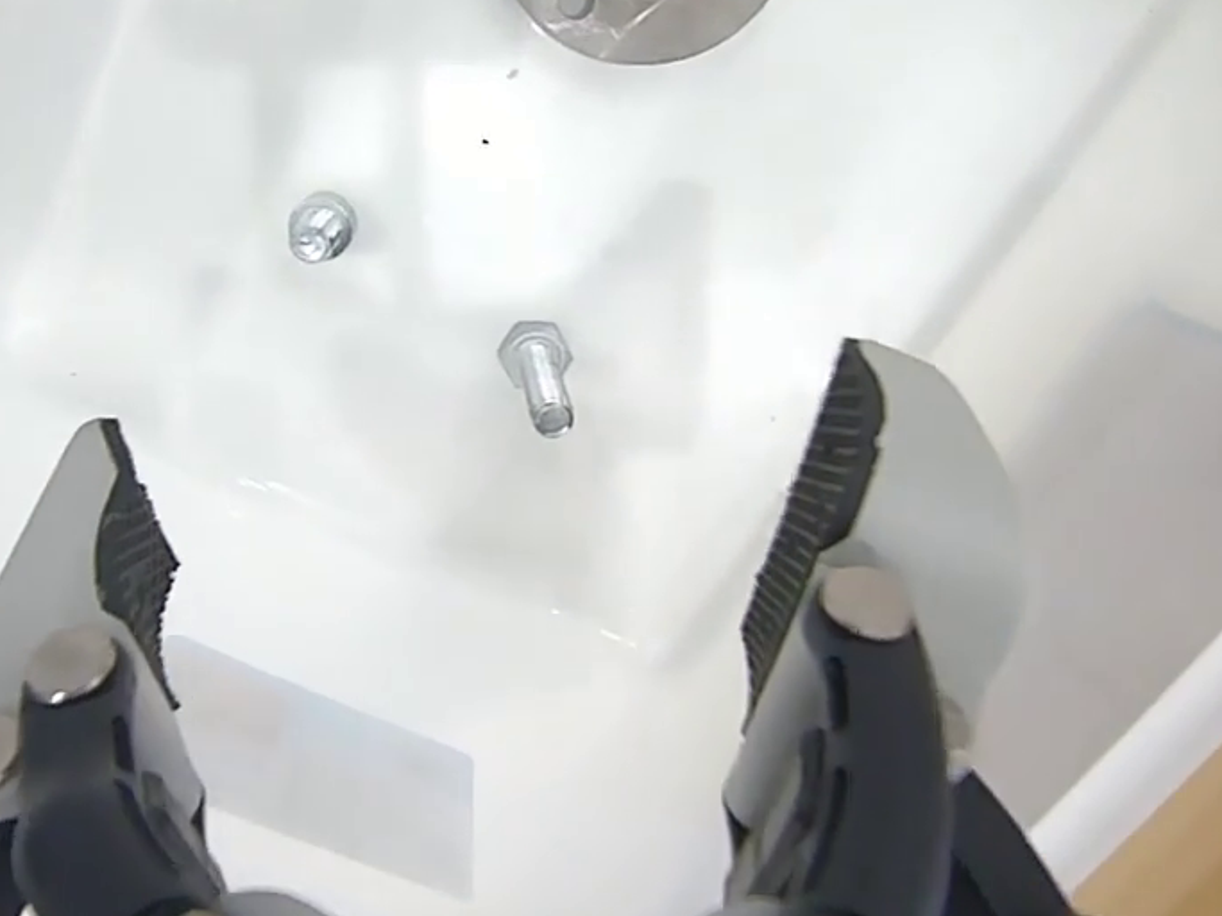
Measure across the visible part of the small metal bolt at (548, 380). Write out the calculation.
True size ≈ 2.4 cm
Opposite edges: (518, 322), (572, 425)
Apparent size = √((572 - 518)² + (425 - 322)²) = 116 px
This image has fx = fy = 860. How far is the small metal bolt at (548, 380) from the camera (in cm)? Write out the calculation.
Depth = focal length · true size / apparent size = 860 · 2.4 / 116 = 17.8 cm
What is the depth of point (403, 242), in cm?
17.4
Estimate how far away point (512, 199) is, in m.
0.172
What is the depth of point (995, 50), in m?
0.166
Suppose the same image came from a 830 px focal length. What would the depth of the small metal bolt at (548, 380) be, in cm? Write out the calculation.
Depth = focal length · true size / apparent size = 830 · 2.4 / 116 = 17.2 cm
